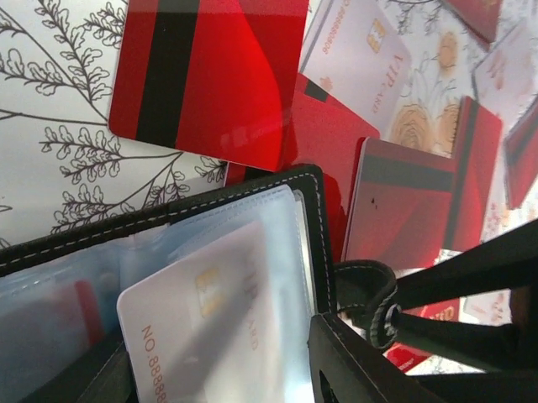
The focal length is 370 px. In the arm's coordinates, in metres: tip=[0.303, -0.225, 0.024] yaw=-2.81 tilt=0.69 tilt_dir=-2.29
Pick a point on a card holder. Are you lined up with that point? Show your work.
Card holder: at (11, 266)
Going straight down, the gripper lands at: (228, 328)
Gap right in the image ≈ -0.048 m
Gap up in the image ≈ 0.022 m
Image right, in the arm's axes = (cos(yaw), sin(yaw)) = (cos(-2.81), sin(-2.81)) = (-0.946, -0.326)
Image up, in the arm's axes = (-sin(yaw), cos(yaw)) = (0.326, -0.946)
Move = gap right * image right + gap up * image up = -0.048 * (-0.946, -0.326) + 0.022 * (0.326, -0.946) = (0.053, -0.005) m
New position = tip + move = (0.303, -0.225) + (0.053, -0.005) = (0.356, -0.230) m
Length of the move = sqrt(0.053^2 + (-0.005)^2) = 0.053 m
Lined up (within 0.02 m)? 0.053 >= 0.02, so no
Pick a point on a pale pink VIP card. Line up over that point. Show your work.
Pale pink VIP card: at (355, 60)
Going straight down, the gripper lands at: (228, 328)
Gap right in the image ≈ 0.072 m
Gap up in the image ≈ 0.082 m
Image right, in the arm's axes = (cos(yaw), sin(yaw)) = (cos(-2.81), sin(-2.81)) = (-0.946, -0.326)
Image up, in the arm's axes = (-sin(yaw), cos(yaw)) = (0.326, -0.946)
Move = gap right * image right + gap up * image up = 0.072 * (-0.946, -0.326) + 0.082 * (0.326, -0.946) = (-0.041, -0.101) m
New position = tip + move = (0.303, -0.225) + (-0.041, -0.101) = (0.262, -0.326) m
Length of the move = sqrt((-0.041)^2 + (-0.101)^2) = 0.109 m
Lined up before the move (within 0.02 m)? 0.109 >= 0.02, so no
